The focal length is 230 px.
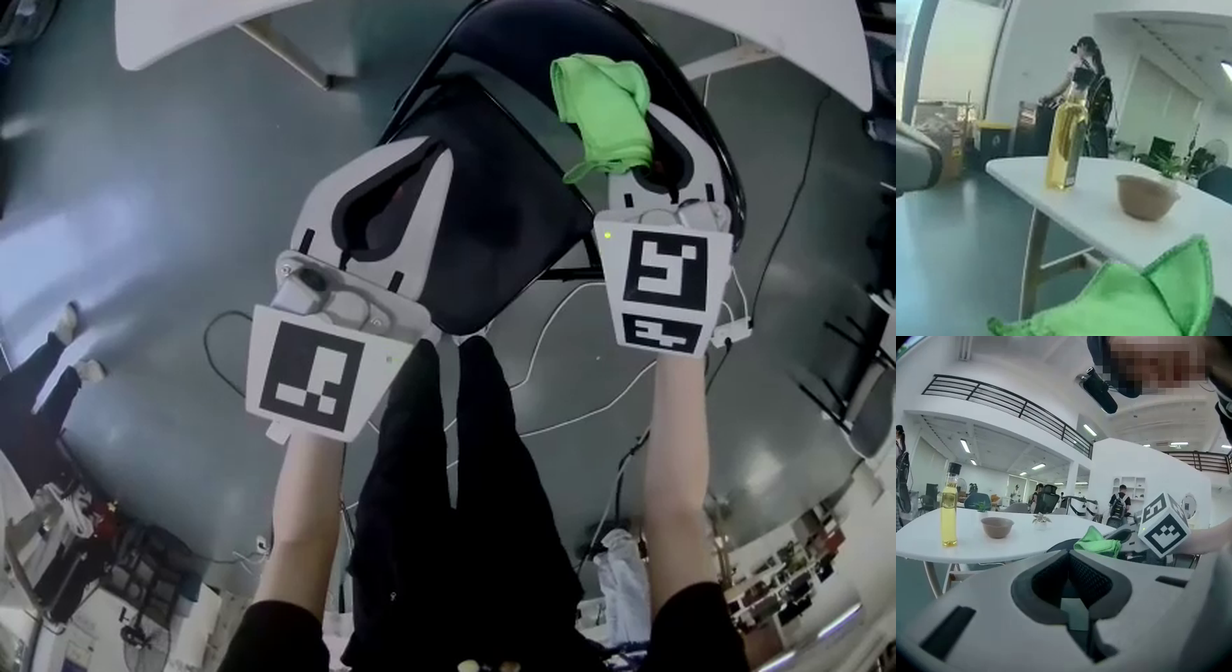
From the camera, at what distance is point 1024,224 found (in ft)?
6.324

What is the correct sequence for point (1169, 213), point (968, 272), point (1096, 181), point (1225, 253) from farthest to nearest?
point (968, 272) > point (1096, 181) > point (1169, 213) > point (1225, 253)

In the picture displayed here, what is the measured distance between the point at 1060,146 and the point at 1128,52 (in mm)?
4187

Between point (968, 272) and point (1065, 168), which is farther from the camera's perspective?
point (968, 272)

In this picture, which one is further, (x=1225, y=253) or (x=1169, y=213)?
(x=1169, y=213)

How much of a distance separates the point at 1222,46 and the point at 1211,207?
11.992 ft

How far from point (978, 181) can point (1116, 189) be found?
244.4 cm

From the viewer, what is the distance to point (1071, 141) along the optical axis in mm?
410

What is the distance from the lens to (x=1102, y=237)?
11.49 inches

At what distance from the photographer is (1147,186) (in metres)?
0.417

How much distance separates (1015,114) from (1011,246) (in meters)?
2.085

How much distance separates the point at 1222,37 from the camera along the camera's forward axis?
9.017 ft

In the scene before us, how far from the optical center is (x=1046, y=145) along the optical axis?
289.4 cm

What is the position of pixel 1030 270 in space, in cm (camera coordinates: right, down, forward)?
(-10.6, 26.6, 62.5)

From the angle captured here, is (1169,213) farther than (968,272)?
No

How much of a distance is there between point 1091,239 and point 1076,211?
74 millimetres

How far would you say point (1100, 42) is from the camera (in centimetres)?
363.3

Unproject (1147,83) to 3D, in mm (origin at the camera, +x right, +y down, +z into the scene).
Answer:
(1461, -1708, 4489)

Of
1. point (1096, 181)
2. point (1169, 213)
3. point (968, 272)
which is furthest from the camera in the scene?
point (968, 272)

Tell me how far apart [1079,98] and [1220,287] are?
1.158 ft

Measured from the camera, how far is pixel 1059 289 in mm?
1276

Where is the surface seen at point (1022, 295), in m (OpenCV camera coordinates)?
(-0.141, 0.344, 0.634)

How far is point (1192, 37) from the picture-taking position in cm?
323.4
